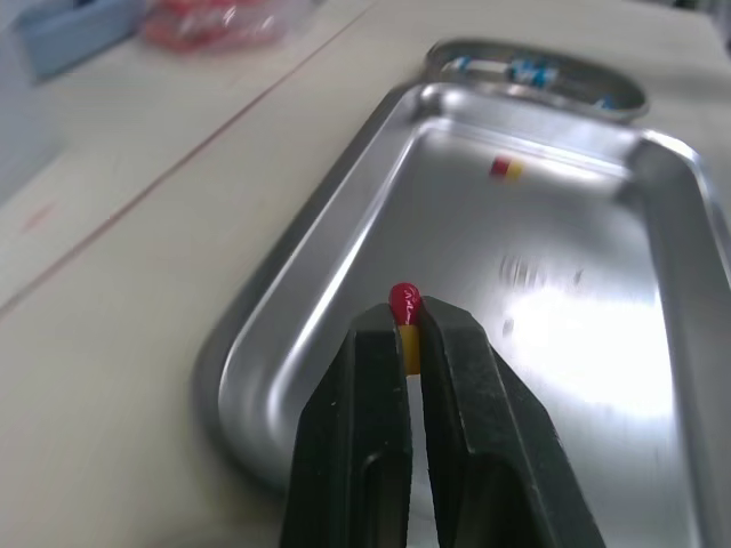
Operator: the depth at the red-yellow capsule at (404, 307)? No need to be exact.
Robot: Approx. 10 cm
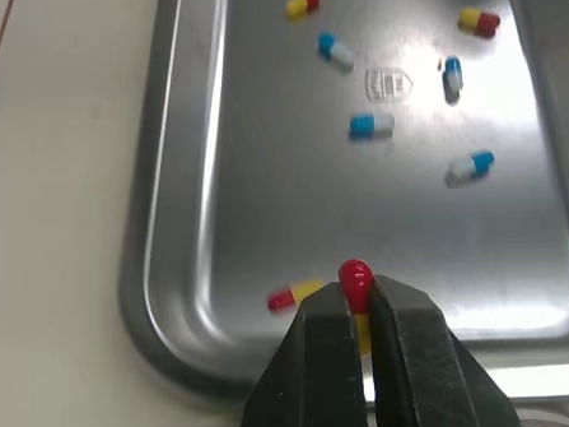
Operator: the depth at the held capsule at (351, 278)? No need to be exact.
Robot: Approx. 10 cm
